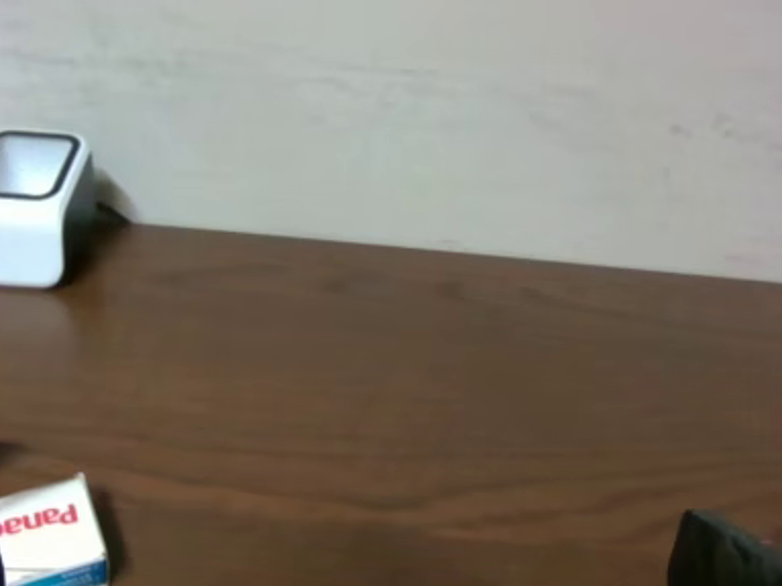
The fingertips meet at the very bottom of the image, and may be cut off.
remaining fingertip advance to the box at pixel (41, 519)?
140 mm.
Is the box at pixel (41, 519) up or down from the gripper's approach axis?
Down.
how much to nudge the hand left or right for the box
Left: 118 mm.
